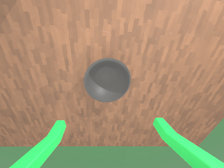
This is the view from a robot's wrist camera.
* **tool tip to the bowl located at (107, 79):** 15 cm
